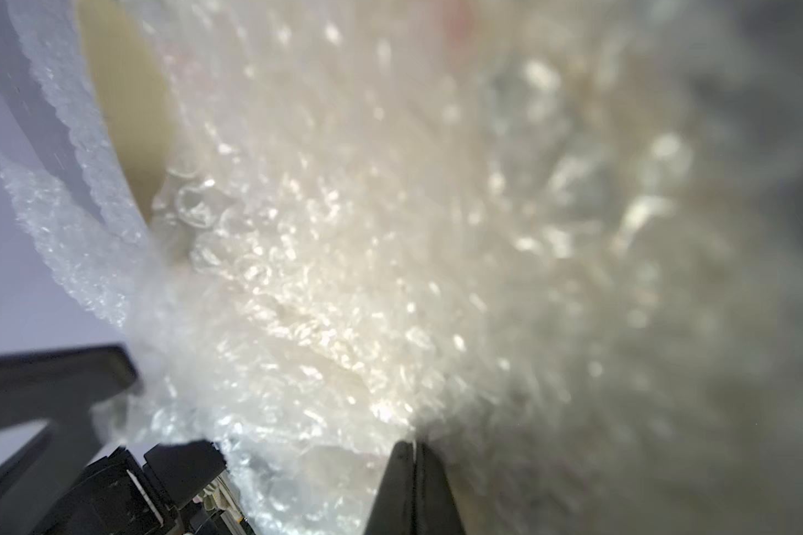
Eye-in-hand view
Query: To point the jaws dead-on at the bubble wrap sheet near column 369, row 173, how much should they move horizontally and vertically in the end effector's frame? A rough figure will do.
Result: left by 1 centimetre, then up by 7 centimetres
